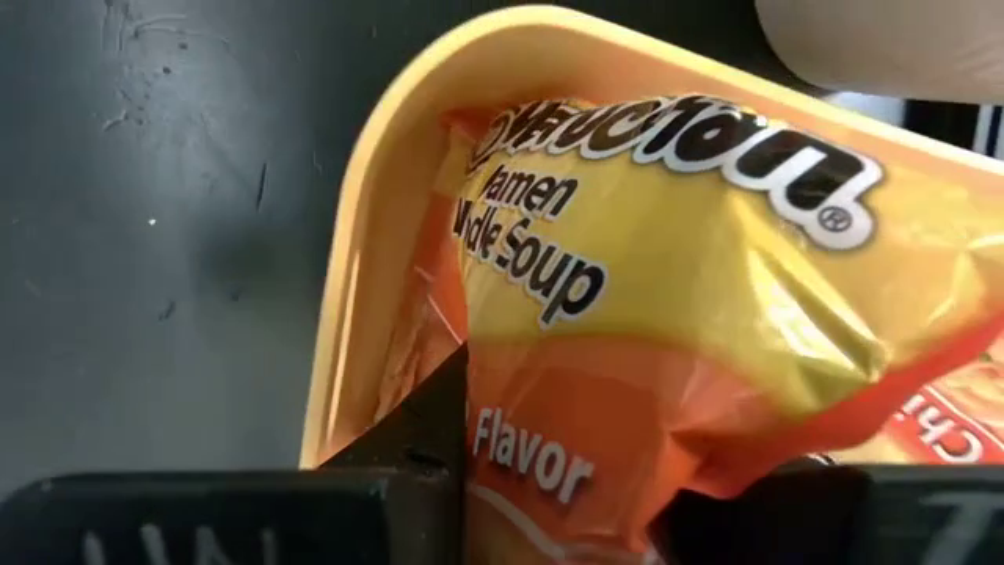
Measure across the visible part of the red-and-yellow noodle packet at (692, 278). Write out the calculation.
Real size ≈ 4.9 cm
Edge pixels: (692, 96), (692, 487)
Size in the image = 487 - 96 = 391 px
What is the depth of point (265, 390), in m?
0.157
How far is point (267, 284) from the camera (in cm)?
15.0
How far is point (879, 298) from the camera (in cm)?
5.1
